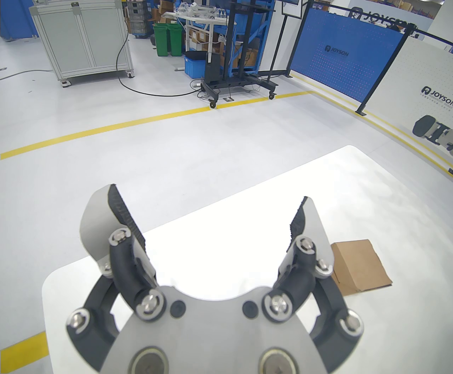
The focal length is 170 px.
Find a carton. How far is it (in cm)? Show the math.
Pixel: (360, 267)
Edges: (354, 241), (364, 291)
Size in pixels = sqrt((364 - 354)**2 + (291 - 241)**2) = 51 px
Actual size ~ 8.3 cm
Distance from the camera = focal length * actual size / size in pixels = 170 * 8.3 / 51 = 27.7 cm
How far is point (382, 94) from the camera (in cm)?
228.2
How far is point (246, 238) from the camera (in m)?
0.359
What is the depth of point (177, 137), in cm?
159.2
